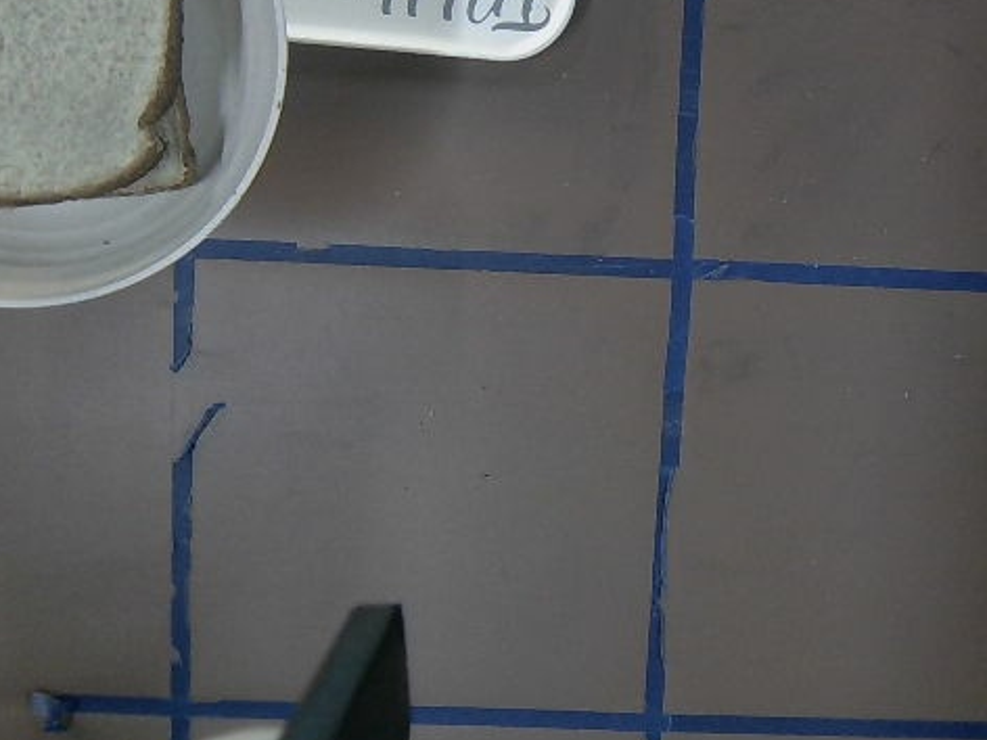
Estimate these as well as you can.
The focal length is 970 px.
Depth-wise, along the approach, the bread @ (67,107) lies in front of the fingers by 0.154 m.
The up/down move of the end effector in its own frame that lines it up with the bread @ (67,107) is 0.092 m up.
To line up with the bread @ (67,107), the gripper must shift left.
